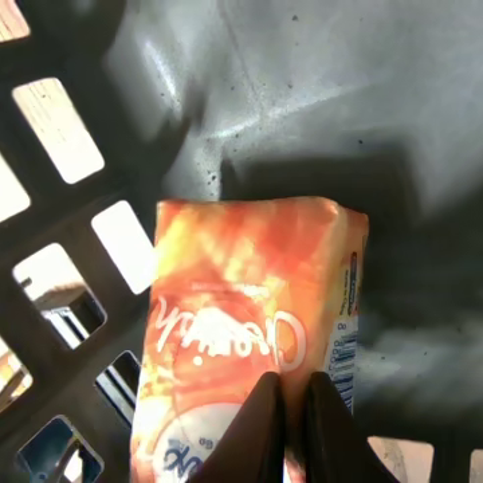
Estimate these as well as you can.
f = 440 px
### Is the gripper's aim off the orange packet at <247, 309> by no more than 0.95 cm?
No.

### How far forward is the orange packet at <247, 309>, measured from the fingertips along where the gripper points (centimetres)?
0.6

